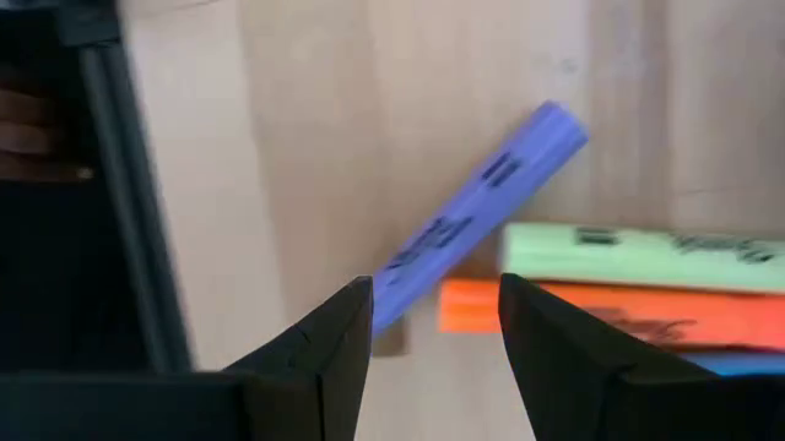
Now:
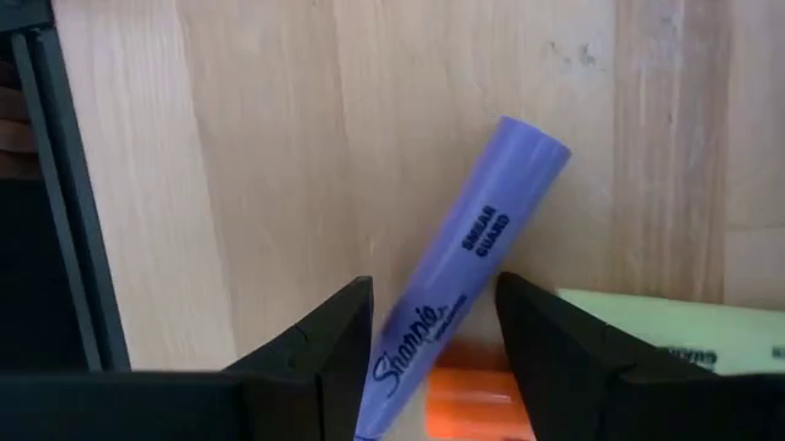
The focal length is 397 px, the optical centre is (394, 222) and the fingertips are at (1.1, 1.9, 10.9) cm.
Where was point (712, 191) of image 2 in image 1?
[664, 167]
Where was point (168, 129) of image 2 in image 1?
[227, 122]
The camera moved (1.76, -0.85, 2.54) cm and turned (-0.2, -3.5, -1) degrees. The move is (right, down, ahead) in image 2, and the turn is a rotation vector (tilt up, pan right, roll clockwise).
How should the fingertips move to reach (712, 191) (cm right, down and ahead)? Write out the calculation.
In image 1: (664, 167)
Lens distortion: small
Corrected for the turn = (664, 167) rotated by (0.2, 3.5, 1) degrees = (702, 168)
Disparity in y = 168 - 191 = -23 px
Pixels from centre = 168 - 222 = -54 px
Depth = (focal length · move down - pixels from centre · move ahead) / disparity = (397 · (-0.85) - (-54) · 2.54) / (-23) = (-337.45 - (-137.16)) / (-23) = -200.29 / (-23) = 8.7 cm
Right of the camera = (x - centre x) · depth / focal length = (712 - 394) · 8.7 / 397 = 7.0 cm
Down from the camera = (y - centre y) · depth / focal length = (191 - 222) · 8.7 / 397 = -0.7 cm
From the fingertips = (right, down, depth) - fingertips = (7.0, -0.7, 8.7) - (1.1, 1.9, 10.9) = (5.9, -2.6, -2.2) cm
Between the fingers? no
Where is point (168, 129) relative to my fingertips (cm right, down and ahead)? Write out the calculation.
In image 1: (227, 122)
Lens distortion: small
Corrected for the turn = (227, 122) rotated by (0.2, 3.5, 1) degrees = (256, 120)
Disparity in x = 256 - 168 = 88 px
Pixels from centre = 256 - 394 = -138 px
Depth = (focal length · move right - pixels from centre · move ahead) / disparity = (397 · 1.76 - (-138) · 2.54) / 88 = (698.72 - (-350.52)) / 88 = 1049.24 / 88 = 11.9 cm
Right of the camera = (x - centre x) · depth / focal length = (168 - 394) · 11.9 / 397 = -6.8 cm
Down from the camera = (y - centre y) · depth / focal length = (129 - 222) · 11.9 / 397 = -2.8 cm
From the fingertips = (right, down, depth) - fingertips = (-6.8, -2.8, 11.9) - (1.1, 1.9, 10.9) = (-7.9, -4.7, 1.0) cm
Between the fingers? no
